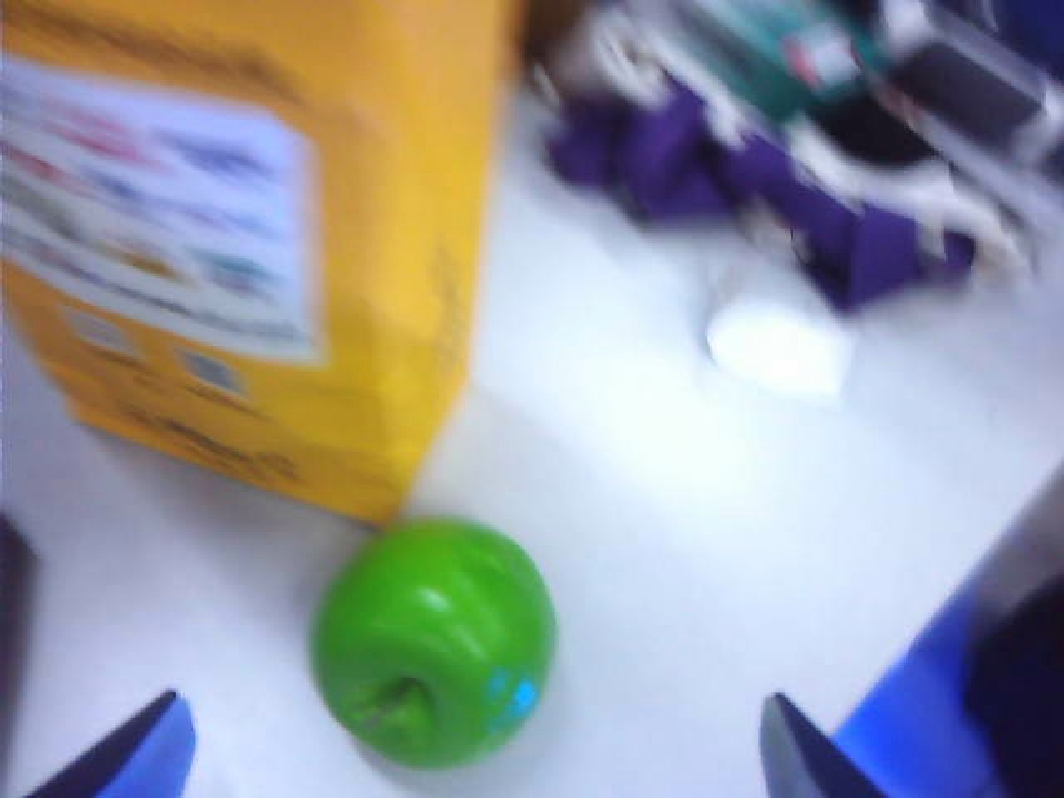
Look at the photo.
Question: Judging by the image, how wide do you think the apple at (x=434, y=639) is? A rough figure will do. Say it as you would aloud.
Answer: eight centimetres

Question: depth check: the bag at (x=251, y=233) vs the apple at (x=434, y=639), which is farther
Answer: the apple

